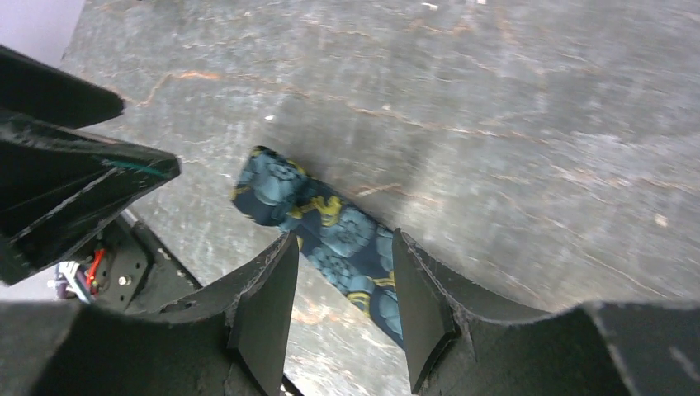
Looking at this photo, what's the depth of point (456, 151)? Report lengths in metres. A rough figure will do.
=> About 0.23 metres.
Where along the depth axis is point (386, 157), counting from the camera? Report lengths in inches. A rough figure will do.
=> About 10 inches.
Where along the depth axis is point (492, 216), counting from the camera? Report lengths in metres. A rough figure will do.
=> About 0.22 metres.
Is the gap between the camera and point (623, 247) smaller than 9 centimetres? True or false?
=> False.
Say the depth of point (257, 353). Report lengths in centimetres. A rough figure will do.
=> About 8 centimetres.
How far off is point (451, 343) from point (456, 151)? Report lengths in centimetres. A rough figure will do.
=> About 18 centimetres.
